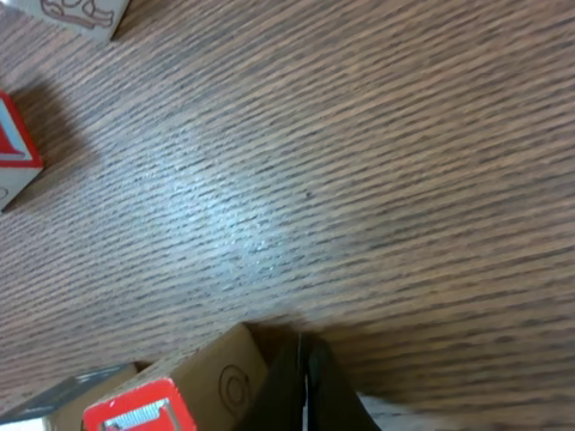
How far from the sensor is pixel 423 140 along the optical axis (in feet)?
0.270

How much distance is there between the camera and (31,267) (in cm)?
13.7

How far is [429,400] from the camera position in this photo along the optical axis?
0.088 metres

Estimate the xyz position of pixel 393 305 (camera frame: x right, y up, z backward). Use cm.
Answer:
(2.5, -2.1, -8.9)

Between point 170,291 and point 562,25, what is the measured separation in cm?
11.2

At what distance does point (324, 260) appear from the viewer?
94 millimetres

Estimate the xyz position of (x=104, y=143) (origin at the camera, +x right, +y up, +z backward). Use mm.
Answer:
(-54, 21, -117)

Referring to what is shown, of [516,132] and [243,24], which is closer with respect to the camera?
[516,132]

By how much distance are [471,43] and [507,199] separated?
0.033 m

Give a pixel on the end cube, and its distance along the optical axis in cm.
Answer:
(224,378), 8.8 cm

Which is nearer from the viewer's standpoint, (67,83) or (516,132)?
(516,132)

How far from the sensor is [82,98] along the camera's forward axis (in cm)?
11.9

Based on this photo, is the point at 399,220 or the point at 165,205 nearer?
the point at 399,220

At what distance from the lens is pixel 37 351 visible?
14.1cm

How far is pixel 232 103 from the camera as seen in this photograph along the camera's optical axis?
3.91 inches

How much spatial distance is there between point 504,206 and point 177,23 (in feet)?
0.301

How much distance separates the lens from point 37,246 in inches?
5.28

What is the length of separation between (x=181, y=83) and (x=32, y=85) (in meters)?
0.057
